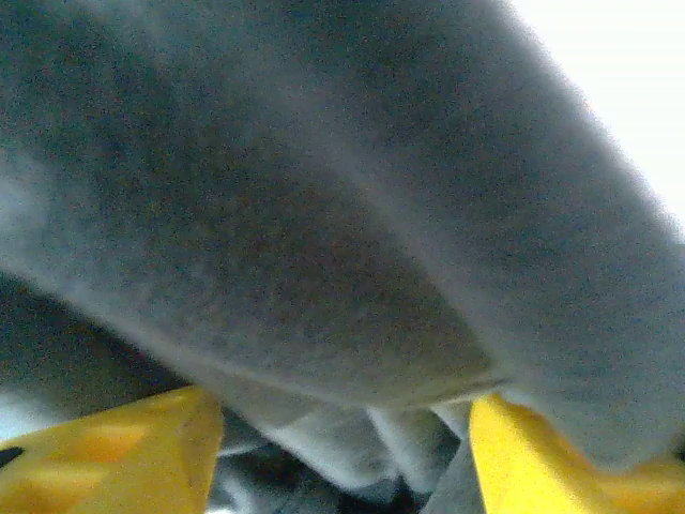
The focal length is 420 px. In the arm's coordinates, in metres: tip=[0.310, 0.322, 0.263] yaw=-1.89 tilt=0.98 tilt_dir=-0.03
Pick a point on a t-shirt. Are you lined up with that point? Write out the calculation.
T-shirt: pixel (321, 214)
Going straight down, the gripper lands at: (346, 407)
Offset right in the image ≈ 0.015 m, ignoring height (the point only appears left of the landing spot because of the viewpoint)
Offset up in the image ≈ 0.022 m
Image right, in the arm's axes = (cos(yaw), sin(yaw)) = (cos(-1.89), sin(-1.89)) = (-0.314, -0.949)
Image up, in the arm's axes = (-sin(yaw), cos(yaw)) = (0.949, -0.314)
Move = offset right × image right + offset up × image up = 0.015 × (-0.314, -0.949) + 0.022 × (0.949, -0.314) = (0.016, -0.021) m
Target = tip + move = (0.310, 0.322) + (0.016, -0.021) = (0.326, 0.301) m
Length of the move = √(0.016² + (-0.021)²) = 0.026 m
Lined up (within 0.02 m)? 0.026 ≥ 0.02, so no
